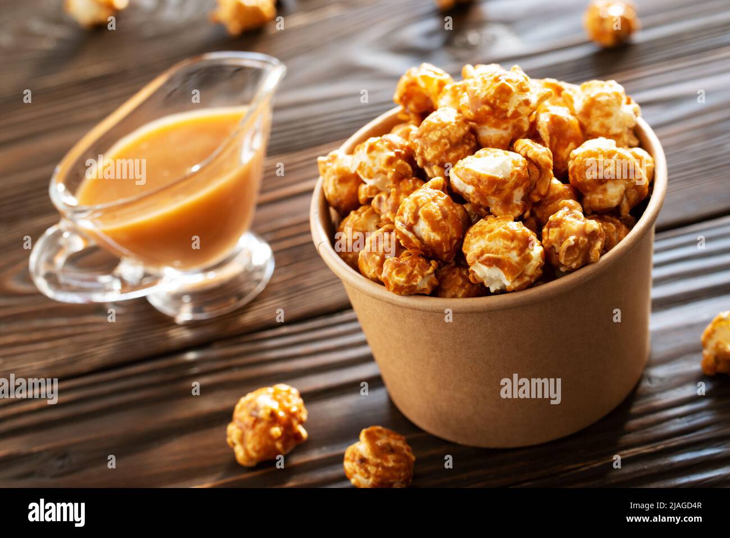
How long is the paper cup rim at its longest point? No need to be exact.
Around 10cm

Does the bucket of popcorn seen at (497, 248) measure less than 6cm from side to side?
No

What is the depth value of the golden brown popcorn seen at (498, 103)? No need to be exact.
Around 40cm

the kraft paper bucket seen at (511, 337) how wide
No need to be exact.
Around 12cm

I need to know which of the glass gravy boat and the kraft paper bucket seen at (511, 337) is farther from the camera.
The glass gravy boat

